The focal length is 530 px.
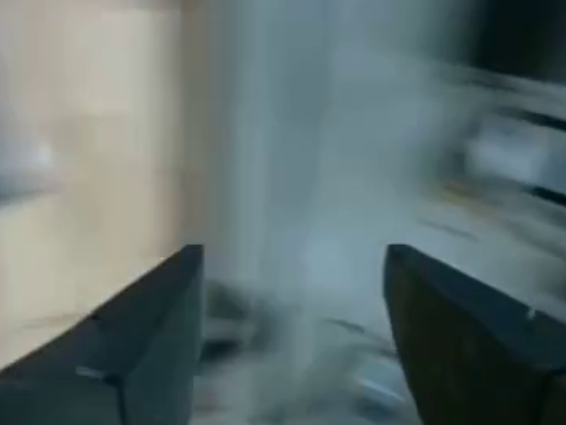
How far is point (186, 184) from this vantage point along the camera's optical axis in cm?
38.9

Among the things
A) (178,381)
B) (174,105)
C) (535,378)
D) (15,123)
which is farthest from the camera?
(174,105)

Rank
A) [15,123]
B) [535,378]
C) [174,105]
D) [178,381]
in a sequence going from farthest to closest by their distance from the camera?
[174,105], [15,123], [178,381], [535,378]

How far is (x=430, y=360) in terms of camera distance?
88 mm

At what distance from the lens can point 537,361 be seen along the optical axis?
6.3 centimetres

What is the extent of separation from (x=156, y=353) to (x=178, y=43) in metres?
0.301

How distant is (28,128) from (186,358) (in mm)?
239

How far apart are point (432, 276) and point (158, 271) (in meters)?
0.046

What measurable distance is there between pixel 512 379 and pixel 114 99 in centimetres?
29.6

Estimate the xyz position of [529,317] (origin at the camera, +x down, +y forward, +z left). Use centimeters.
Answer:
(1.4, 7.4, -3.3)

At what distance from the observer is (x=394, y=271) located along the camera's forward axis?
0.329 ft

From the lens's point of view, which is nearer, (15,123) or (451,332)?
(451,332)

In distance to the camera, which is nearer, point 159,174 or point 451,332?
point 451,332

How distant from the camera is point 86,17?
0.282 meters

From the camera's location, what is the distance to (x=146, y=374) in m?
0.067

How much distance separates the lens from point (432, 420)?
8.8 centimetres

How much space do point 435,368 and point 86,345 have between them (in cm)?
5.3

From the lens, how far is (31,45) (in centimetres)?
26.5

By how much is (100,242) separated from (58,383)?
305mm

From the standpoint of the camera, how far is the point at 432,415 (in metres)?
0.088

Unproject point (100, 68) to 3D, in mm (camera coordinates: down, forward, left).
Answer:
(-84, 302, 106)

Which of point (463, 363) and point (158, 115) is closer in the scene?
point (463, 363)

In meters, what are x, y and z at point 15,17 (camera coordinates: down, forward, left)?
(-0.097, 0.253, 0.133)
